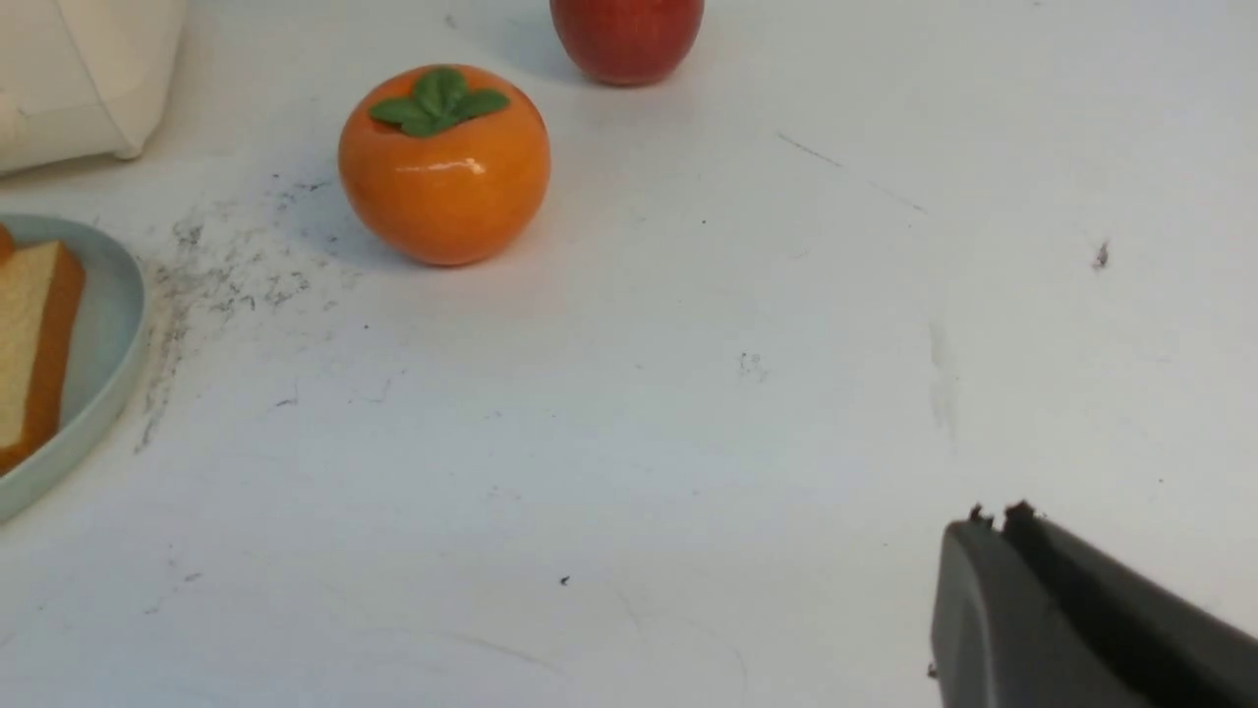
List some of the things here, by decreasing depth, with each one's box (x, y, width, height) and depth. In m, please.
1. white plastic appliance: [0, 0, 186, 174]; 0.380 m
2. light blue plate: [0, 213, 148, 310]; 0.336 m
3. bread slice: [0, 242, 86, 233]; 0.332 m
4. orange persimmon: [338, 65, 212, 201]; 0.324 m

